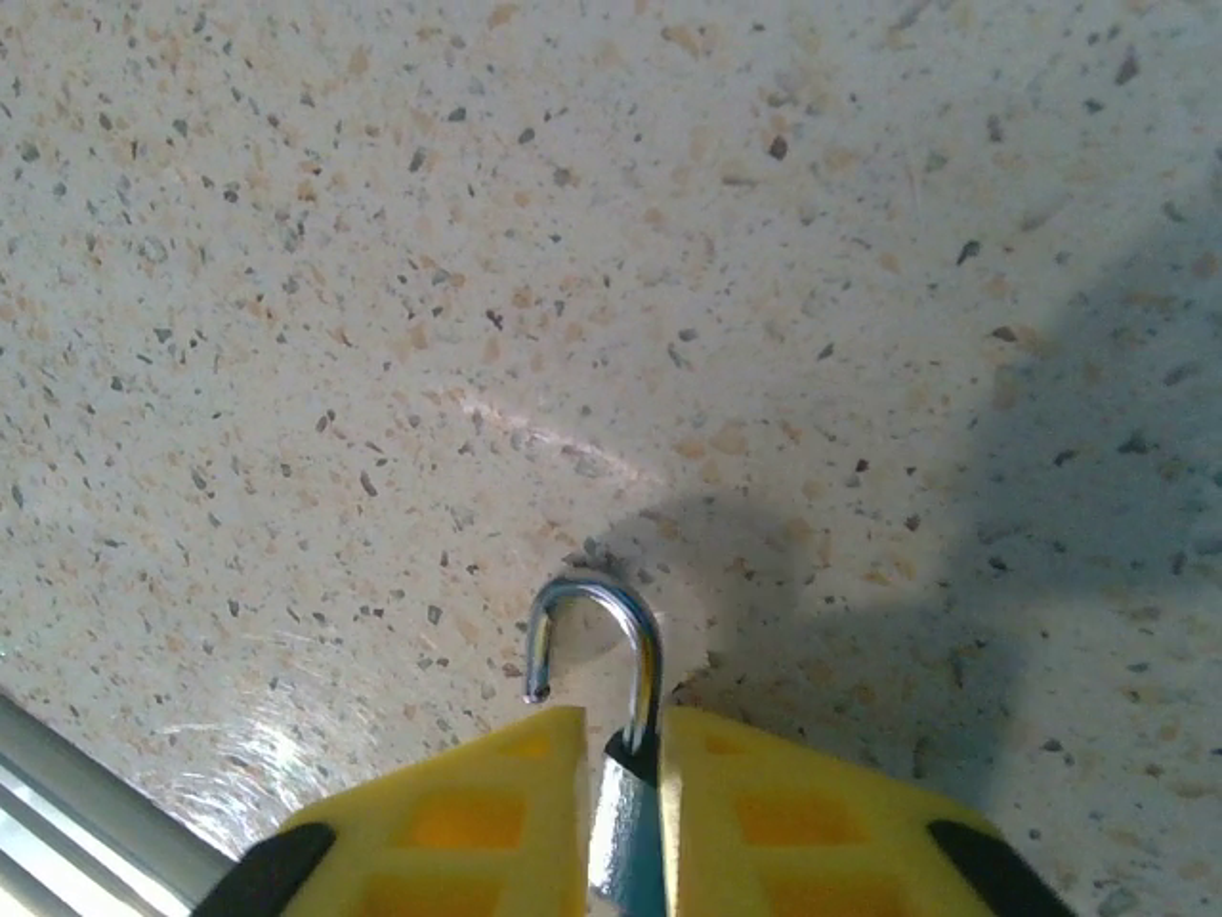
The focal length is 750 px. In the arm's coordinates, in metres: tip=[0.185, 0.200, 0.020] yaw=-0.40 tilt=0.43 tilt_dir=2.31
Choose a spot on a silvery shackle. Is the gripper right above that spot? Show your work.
Silvery shackle: pixel (646, 661)
Spot straight below the gripper: (649, 706)
Offset right in the picture ≈ -0.001 m
Offset up in the picture ≈ 0.006 m
Picture right, in the arm's axes = (cos(yaw), sin(yaw)) = (cos(-0.40), sin(-0.40)) = (0.921, -0.389)
Picture up, in the arm's axes = (-sin(yaw), cos(yaw)) = (0.389, 0.921)
Move = offset right × picture right + offset up × picture up = -0.001 × (0.921, -0.389) + 0.006 × (0.389, 0.921) = (0.001, 0.006) m
Goal = tip + move = (0.185, 0.200) + (0.001, 0.006) = (0.186, 0.206) m
Length of the move = √(0.001² + 0.006²) = 0.006 m
Lined up (within 0.02 m)? 0.006 < 0.02, so yes
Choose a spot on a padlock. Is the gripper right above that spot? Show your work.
Padlock: pixel (623, 851)
Spot straight below the gripper: (649, 706)
Offset right in the picture ≈ -0.001 m
Offset up in the picture ≈ -0.018 m
Picture right, in the arm's axes = (cos(yaw), sin(yaw)) = (cos(-0.40), sin(-0.40)) = (0.921, -0.389)
Picture up, in the arm's axes = (-sin(yaw), cos(yaw)) = (0.389, 0.921)
Move = offset right × picture right + offset up × picture up = -0.001 × (0.921, -0.389) + (-0.018) × (0.389, 0.921) = (-0.008, -0.016) m
Goal = tip + move = (0.185, 0.200) + (-0.008, -0.016) = (0.177, 0.184) m
Length of the move = √((-0.008)² + (-0.016)²) = 0.018 m
Lined up (within 0.02 m)? 0.018 < 0.02, so yes
